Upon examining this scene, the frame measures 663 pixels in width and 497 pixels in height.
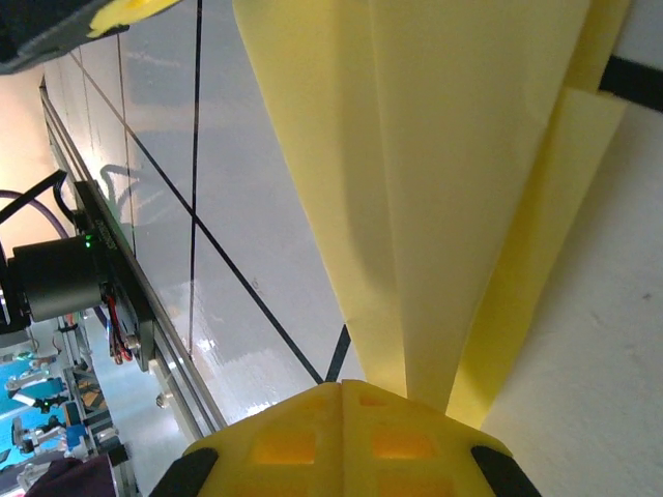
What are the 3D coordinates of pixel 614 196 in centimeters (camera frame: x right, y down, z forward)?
(3.7, -0.7, 5.3)

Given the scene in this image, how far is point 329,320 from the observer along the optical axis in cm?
11.3

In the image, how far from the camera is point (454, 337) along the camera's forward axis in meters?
0.077

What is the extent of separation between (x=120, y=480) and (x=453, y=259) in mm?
781

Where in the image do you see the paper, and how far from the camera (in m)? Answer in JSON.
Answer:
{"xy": [456, 155], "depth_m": 0.068}

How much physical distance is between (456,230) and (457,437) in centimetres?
3.4

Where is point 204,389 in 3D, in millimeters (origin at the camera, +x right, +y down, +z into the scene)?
(-71, 77, 228)

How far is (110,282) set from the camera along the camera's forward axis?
33.1cm

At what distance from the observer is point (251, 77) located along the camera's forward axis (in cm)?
11.7

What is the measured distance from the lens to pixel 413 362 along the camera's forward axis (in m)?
0.086

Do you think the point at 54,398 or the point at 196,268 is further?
the point at 54,398

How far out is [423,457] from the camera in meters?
0.064

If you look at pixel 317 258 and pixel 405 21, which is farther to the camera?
pixel 317 258

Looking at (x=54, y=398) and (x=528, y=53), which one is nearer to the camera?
(x=528, y=53)

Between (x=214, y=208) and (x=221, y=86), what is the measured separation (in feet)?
0.152

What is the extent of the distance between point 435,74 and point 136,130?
0.201 m

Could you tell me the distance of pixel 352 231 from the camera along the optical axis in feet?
0.315

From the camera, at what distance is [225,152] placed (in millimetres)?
141
